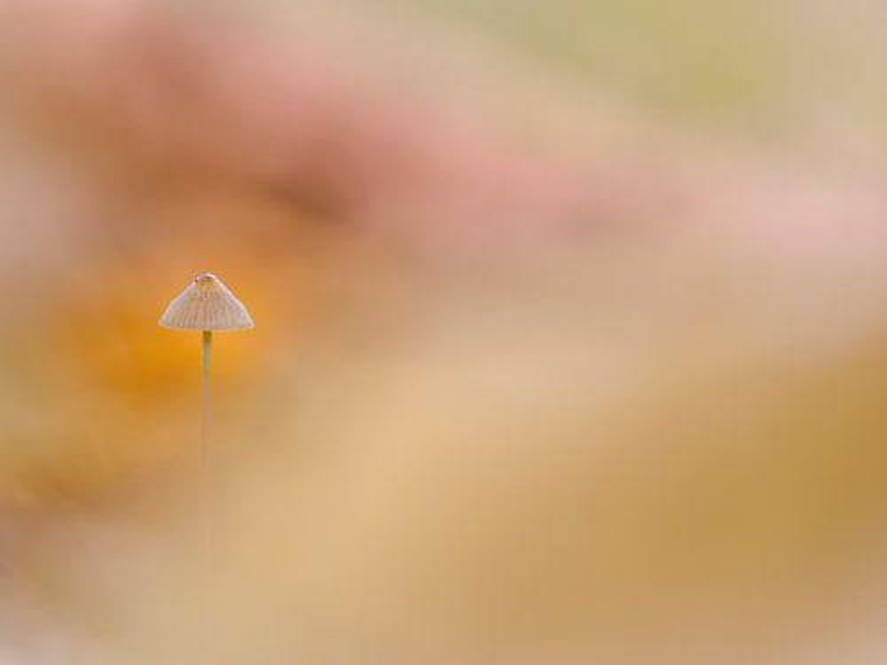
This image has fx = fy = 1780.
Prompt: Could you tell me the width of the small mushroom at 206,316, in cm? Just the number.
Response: 0.9

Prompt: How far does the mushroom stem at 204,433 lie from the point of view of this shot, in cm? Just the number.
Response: 18.8

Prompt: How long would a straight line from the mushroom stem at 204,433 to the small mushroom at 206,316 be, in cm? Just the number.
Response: 1.5

